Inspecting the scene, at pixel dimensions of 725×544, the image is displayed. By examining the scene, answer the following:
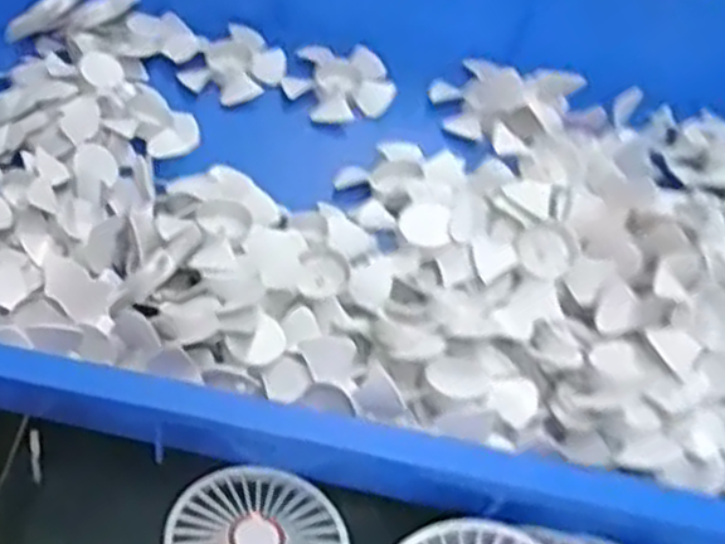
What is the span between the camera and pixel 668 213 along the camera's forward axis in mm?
550

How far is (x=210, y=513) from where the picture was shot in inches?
18.67

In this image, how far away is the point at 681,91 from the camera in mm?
734

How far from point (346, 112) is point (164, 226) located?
0.615ft

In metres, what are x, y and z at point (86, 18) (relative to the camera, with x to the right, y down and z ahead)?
(-0.191, -0.177, 0.653)

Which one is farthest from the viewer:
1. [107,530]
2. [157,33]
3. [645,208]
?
[157,33]

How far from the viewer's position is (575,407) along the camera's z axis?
0.51m

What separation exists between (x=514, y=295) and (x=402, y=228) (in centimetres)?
7.0

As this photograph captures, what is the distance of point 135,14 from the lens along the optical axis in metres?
0.67

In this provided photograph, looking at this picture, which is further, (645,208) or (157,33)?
(157,33)

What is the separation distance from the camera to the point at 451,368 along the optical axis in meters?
0.51

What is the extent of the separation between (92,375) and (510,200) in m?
0.25

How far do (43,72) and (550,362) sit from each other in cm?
36.8

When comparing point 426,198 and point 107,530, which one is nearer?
point 107,530

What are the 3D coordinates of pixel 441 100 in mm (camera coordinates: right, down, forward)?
(46, -113, 684)

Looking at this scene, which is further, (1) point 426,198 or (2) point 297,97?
(2) point 297,97

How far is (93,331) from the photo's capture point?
0.47 meters

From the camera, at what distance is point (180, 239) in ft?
1.72

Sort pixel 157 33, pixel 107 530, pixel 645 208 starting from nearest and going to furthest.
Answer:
pixel 107 530 → pixel 645 208 → pixel 157 33

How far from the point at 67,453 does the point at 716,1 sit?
493mm

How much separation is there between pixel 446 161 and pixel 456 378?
0.572ft

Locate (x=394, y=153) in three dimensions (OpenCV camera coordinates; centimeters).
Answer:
(1.5, -7.4, 63.9)

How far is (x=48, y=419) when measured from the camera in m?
0.49
